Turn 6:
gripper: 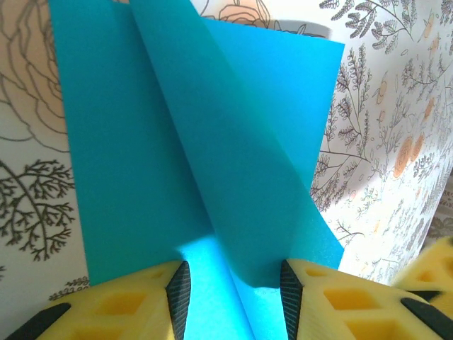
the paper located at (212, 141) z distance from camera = 7.3 cm
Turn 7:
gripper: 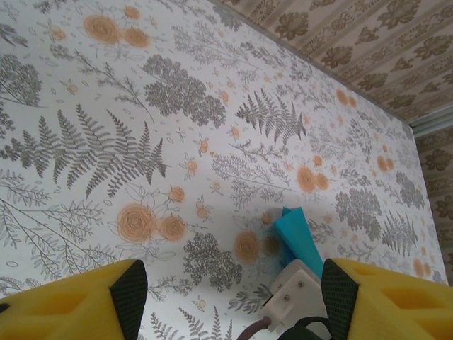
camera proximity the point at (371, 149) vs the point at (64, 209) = the point at (64, 209)
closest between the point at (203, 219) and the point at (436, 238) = the point at (203, 219)
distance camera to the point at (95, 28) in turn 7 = 33.0 cm
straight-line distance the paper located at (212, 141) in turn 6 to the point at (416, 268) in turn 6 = 10.3 cm
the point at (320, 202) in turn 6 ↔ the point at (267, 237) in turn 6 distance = 7.4 cm
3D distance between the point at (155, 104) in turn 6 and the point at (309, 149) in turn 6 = 7.5 cm
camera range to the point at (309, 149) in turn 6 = 12.0 cm
